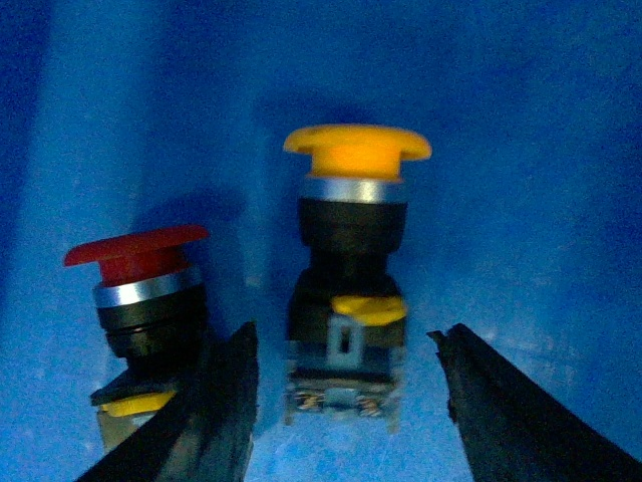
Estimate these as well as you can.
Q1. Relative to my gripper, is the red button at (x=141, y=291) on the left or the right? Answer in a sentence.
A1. To bring the tool in line with the red button at (x=141, y=291), nudge it left.

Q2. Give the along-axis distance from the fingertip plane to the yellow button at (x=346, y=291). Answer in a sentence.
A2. Looking down the gripper's axis, the fingertips are behind the yellow button at (x=346, y=291) by 1.0 cm.

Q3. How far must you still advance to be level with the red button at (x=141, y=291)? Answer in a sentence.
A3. Moving straight along its axis, the tool tip reaches the level of the red button at (x=141, y=291) after 1.3 cm.

